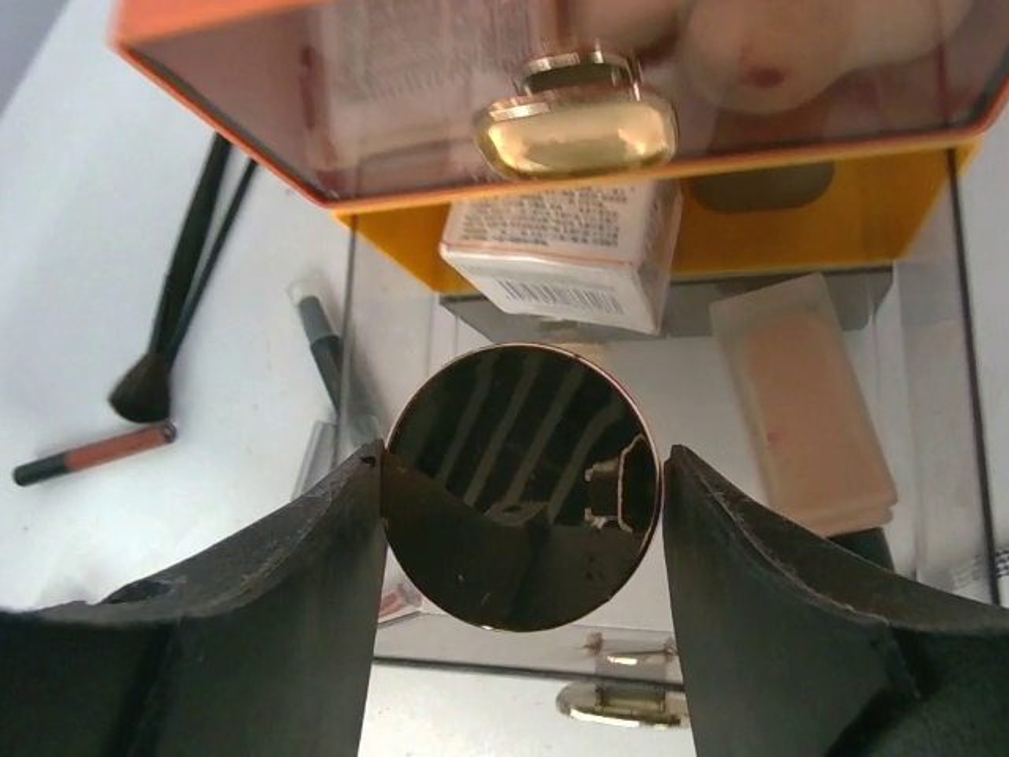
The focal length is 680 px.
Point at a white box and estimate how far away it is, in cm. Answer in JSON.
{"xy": [565, 251], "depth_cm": 18.0}
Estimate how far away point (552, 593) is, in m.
0.130
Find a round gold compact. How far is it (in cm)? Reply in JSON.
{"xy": [522, 503], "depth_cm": 13.4}
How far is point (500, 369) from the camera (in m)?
0.140
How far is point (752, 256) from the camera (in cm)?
22.5
